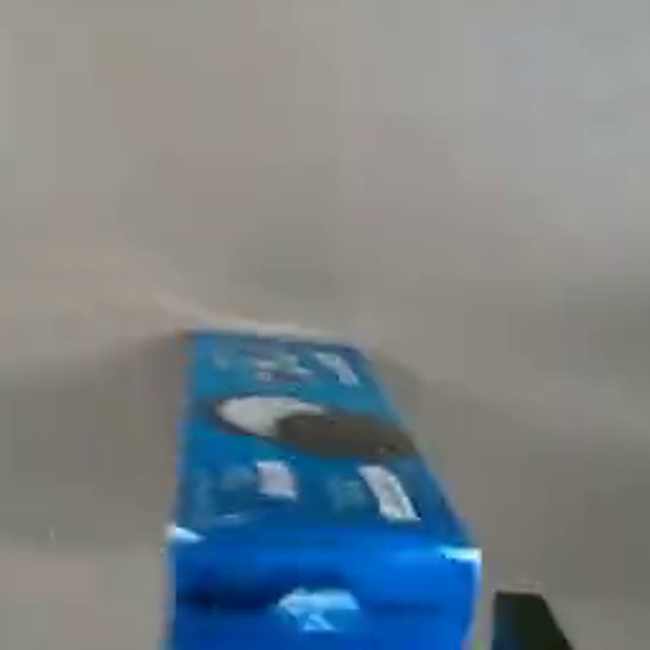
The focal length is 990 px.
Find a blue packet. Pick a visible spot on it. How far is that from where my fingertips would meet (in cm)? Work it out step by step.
Where the fingertips would meet: at (209, 607), depth ≈ 15.6 cm
Blue packet: at (322, 559), depth ≈ 18.0 cm
Ahead = object depth - fingertip depth = 18.0 - 15.6 = 2.4 cm
Right of the fingertips ≈ 1.9 cm
Down from the fingertips ≈ -0.1 cm
Total distance = √(ahead² + right² + down²) = √(2.4² + 1.9² + (-0.1)²) = 3.1 cm
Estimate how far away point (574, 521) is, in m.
0.382
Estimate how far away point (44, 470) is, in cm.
37.2
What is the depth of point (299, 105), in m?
0.355
